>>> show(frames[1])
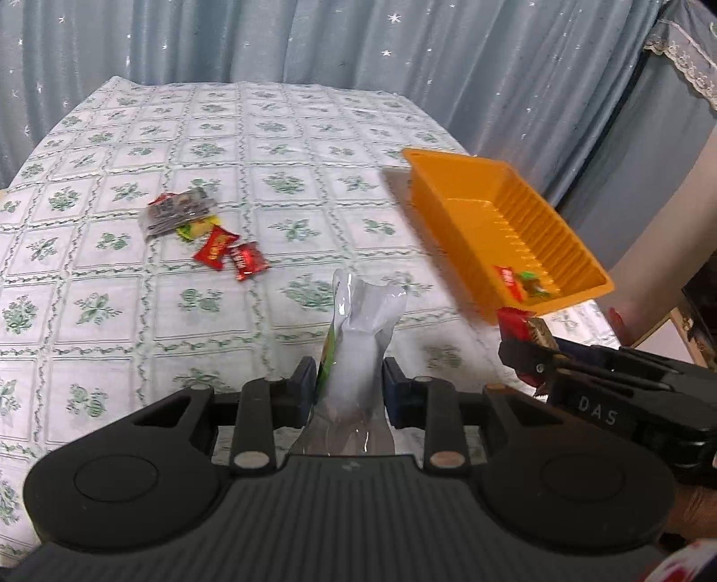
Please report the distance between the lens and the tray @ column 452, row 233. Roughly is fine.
0.35 m.
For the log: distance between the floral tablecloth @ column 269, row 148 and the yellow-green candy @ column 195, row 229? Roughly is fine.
0.21 m.
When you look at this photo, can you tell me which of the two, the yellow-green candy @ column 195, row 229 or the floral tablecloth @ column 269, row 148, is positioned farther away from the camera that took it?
The floral tablecloth.
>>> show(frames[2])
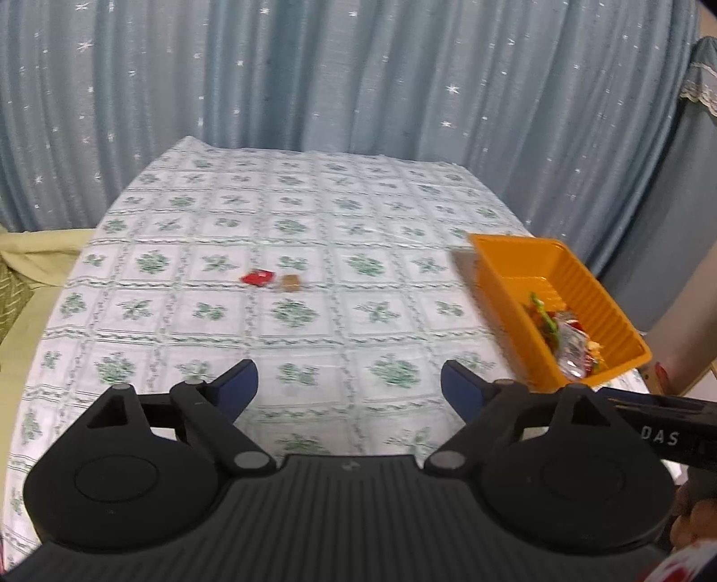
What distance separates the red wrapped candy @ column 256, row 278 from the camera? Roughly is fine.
0.41 m.
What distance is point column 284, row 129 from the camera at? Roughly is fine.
0.82 m.
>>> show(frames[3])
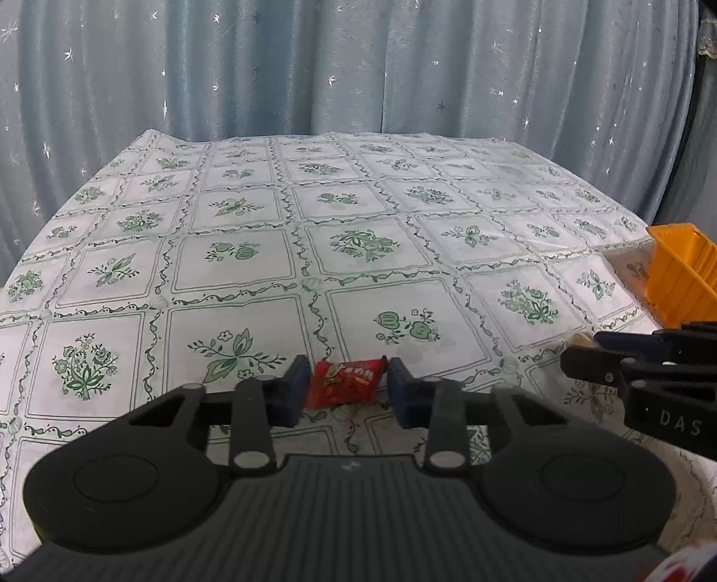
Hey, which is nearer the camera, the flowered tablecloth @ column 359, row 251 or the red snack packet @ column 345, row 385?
The red snack packet.
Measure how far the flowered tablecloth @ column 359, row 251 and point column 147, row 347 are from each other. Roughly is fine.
0.16 m.
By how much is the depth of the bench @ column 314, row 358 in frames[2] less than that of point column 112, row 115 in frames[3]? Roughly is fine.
0.08 m.
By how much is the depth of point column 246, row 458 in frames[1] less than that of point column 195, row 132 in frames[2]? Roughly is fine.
0.66 m.
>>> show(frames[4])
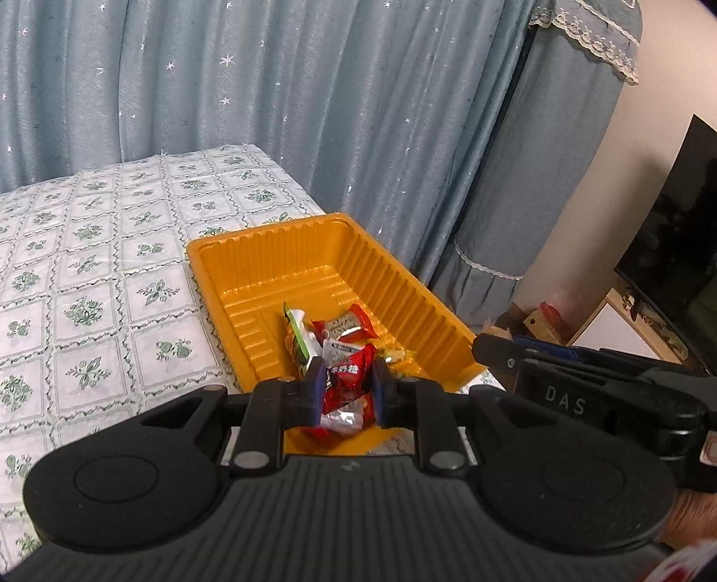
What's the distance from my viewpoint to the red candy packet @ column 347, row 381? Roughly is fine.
0.15 m.
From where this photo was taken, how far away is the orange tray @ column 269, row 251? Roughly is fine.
0.39 m.
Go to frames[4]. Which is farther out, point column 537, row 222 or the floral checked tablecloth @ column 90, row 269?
Point column 537, row 222.
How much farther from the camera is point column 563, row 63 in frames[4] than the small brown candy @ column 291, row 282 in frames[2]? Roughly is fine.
0.32 m.
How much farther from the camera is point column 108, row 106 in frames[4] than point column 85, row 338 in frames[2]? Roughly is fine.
0.19 m.
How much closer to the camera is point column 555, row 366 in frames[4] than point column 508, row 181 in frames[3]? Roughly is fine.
0.29 m.
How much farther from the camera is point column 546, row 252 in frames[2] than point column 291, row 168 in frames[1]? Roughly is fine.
0.07 m.
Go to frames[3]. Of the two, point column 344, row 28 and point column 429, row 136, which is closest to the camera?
Point column 344, row 28.
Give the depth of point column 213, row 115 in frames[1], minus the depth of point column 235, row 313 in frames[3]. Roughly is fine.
0.31 m.
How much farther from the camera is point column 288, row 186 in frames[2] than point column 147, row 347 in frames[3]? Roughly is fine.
0.45 m.
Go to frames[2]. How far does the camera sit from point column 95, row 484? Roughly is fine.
0.04 m.
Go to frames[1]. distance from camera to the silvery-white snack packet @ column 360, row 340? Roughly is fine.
0.15 m.
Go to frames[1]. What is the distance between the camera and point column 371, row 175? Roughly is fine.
0.46 m.
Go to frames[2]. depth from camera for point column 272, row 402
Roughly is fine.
0.30 m.
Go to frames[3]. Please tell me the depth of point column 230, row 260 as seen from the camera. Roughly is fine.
0.23 m.
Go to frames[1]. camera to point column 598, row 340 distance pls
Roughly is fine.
0.35 m.
